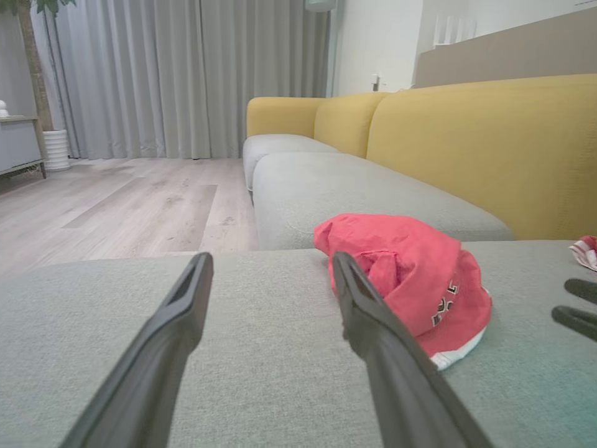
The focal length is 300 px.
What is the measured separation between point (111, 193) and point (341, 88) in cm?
230.9

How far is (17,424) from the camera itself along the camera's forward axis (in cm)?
17.5

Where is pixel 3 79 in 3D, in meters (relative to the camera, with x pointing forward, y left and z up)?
(2.291, 2.481, 1.234)

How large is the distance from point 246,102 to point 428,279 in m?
3.58

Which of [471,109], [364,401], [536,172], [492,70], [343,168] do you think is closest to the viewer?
[364,401]

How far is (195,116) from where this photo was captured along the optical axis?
3386mm

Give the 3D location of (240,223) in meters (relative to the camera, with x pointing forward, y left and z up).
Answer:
(1.605, 0.312, 0.005)

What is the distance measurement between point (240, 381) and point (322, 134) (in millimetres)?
2458

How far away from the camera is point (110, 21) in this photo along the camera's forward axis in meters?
2.96

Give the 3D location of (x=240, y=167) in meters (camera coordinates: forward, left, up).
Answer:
(3.094, 0.597, 0.581)

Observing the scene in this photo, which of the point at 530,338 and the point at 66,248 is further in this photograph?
the point at 66,248

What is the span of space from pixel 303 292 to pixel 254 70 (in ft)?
11.66

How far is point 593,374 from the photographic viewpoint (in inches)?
9.74

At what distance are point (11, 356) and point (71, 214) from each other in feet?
5.66

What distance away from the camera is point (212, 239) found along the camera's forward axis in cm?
138.3

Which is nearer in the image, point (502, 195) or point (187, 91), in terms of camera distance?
point (502, 195)

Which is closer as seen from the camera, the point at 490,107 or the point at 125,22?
the point at 490,107

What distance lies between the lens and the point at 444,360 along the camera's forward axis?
0.24m

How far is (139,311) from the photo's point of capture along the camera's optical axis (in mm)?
291

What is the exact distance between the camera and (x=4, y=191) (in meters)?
1.97

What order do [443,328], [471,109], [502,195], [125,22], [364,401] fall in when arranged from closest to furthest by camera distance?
[364,401] < [443,328] < [502,195] < [471,109] < [125,22]

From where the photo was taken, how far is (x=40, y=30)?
2.76 m

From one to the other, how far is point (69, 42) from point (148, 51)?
0.80 metres
